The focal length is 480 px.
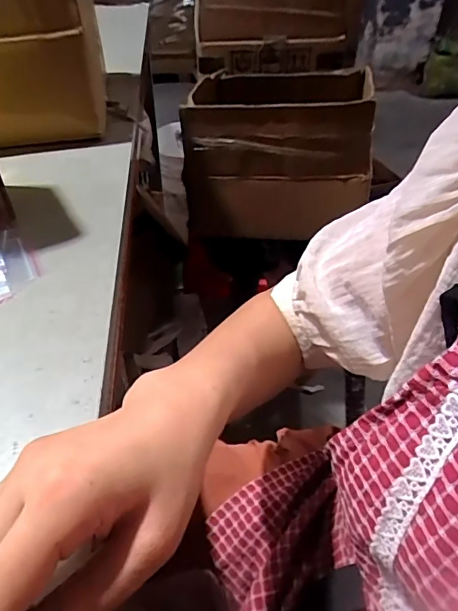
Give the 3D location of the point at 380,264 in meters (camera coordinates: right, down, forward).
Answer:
(0.098, -0.027, 0.314)

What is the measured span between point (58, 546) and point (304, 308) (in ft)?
0.804

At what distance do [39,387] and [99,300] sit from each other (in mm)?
92

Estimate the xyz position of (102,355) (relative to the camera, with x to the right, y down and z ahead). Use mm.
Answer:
(-93, 37, 356)

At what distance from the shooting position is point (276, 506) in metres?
0.426

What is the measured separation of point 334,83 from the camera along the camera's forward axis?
898 mm

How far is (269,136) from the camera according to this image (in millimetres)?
744

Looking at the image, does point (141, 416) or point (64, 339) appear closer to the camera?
point (141, 416)

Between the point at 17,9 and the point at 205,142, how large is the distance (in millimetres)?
314

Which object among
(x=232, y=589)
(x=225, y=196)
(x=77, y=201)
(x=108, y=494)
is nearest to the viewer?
(x=108, y=494)

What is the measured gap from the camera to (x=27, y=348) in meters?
0.364

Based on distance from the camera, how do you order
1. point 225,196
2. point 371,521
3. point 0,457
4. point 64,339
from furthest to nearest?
point 225,196 → point 64,339 → point 0,457 → point 371,521

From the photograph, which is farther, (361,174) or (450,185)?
(361,174)

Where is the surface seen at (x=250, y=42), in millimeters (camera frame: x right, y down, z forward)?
(40, -492, 904)

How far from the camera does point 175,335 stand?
4.152ft

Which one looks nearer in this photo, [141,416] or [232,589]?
[141,416]

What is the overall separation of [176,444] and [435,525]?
133 millimetres

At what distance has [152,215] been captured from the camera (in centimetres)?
113.9

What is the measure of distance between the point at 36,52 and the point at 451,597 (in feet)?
2.143

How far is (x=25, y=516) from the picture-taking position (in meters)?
0.180

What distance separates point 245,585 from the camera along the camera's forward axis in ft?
1.377

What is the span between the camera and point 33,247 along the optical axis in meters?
0.454

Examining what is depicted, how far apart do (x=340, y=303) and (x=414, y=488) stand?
0.462ft
